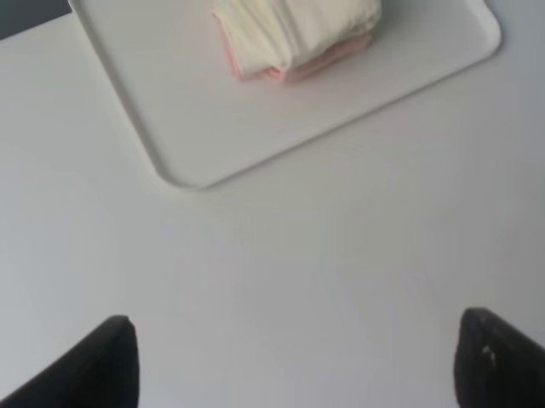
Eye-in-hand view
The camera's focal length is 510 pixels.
what depth is pixel <186, 297> at Answer: 17.2 inches.
Along the viewing direction, how far away is pixel <46, 328>? Answer: 16.6 inches.
Please tell me the depth of pixel <376, 269> as seen from the camera. Answer: 18.1 inches.
